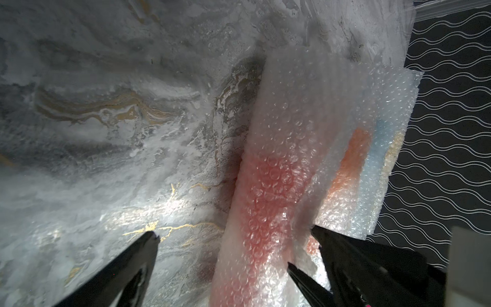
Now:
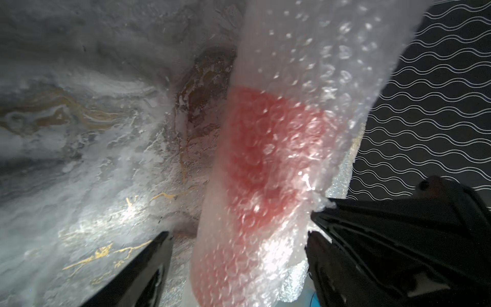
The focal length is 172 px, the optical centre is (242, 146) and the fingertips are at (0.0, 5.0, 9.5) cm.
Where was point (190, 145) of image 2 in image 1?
[224, 144]
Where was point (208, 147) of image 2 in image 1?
[239, 146]
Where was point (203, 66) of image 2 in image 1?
[239, 74]
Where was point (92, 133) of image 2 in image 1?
[151, 127]
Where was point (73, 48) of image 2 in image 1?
[145, 61]
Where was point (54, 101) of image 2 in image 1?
[129, 101]
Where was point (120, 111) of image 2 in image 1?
[172, 111]
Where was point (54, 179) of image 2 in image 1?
[124, 161]
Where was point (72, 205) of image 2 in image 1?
[133, 183]
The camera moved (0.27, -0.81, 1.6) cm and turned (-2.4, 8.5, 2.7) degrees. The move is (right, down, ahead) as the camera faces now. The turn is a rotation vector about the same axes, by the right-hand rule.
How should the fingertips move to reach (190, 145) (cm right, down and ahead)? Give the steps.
Match in image 1: (224, 144)
Lens distortion: small
Without the rotation = (224, 144) rotated by (2.4, -8.5, -2.7) degrees = (197, 138)
Shift in x = 197 - 190 = 7 px, too small to triangulate
Estimated depth ~ 16.6 cm
Right of the camera = (x - centre x) * depth / focal length = (190 - 242) * 16.6 / 172 = -5.0 cm
Down from the camera = (y - centre y) * depth / focal length = (145 - 146) * 16.6 / 172 = -0.1 cm
Offset = (right, down, depth) - fingertips = (-5.0, -0.1, 16.6) - (0.0, 5.0, 9.5) = (-5.0, -5.1, 7.1) cm
Between the fingers? no
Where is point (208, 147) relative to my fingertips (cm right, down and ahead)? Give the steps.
Match in image 1: (239, 146)
Lens distortion: small
Without the rotation = (239, 146) rotated by (2.4, -8.5, -2.7) degrees = (213, 139)
Shift in y = 139 - 147 = -8 px, too small to triangulate
Estimated depth ~ 18.2 cm
Right of the camera = (x - centre x) * depth / focal length = (208 - 242) * 18.2 / 172 = -3.6 cm
Down from the camera = (y - centre y) * depth / focal length = (147 - 146) * 18.2 / 172 = 0.1 cm
Offset = (right, down, depth) - fingertips = (-3.6, 0.1, 18.2) - (0.0, 5.0, 9.5) = (-3.6, -4.9, 8.7) cm
Between the fingers? no
